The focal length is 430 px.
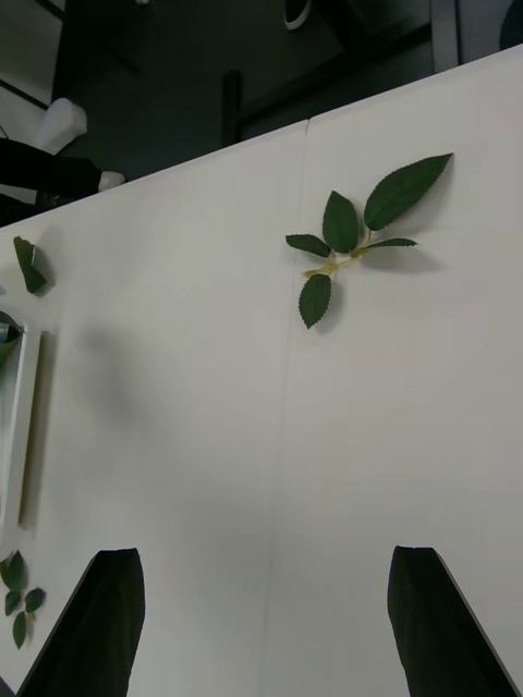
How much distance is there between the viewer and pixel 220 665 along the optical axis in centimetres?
39.1

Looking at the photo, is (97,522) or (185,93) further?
(185,93)

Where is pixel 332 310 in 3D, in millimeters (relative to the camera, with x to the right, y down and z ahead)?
(64, -33, 359)

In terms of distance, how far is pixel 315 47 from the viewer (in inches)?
51.72

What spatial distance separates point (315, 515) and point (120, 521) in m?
0.265

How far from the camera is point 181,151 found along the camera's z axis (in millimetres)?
1665

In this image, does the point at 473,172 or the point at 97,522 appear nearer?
the point at 473,172

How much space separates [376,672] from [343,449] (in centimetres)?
15.9

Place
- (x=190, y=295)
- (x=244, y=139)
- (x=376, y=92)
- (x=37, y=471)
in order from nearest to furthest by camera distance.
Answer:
(x=190, y=295) < (x=37, y=471) < (x=376, y=92) < (x=244, y=139)

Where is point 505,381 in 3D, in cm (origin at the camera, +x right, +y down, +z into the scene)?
(16.2, 2.1, 27.7)

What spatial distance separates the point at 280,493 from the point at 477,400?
7.03 inches

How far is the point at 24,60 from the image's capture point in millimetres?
2210

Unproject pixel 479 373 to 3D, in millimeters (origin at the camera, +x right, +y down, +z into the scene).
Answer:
(150, 15, 286)

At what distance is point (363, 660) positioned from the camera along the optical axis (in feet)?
1.026

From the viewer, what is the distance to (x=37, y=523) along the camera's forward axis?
0.616m

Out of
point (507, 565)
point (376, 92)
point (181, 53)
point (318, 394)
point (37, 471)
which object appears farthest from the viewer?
point (181, 53)

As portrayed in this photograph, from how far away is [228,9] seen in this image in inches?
62.24

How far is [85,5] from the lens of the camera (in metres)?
2.262

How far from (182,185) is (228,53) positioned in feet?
4.556

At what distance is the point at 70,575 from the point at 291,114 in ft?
4.421

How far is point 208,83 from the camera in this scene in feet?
5.259

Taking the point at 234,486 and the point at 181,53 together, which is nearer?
the point at 234,486

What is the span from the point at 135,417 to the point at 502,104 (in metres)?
0.452
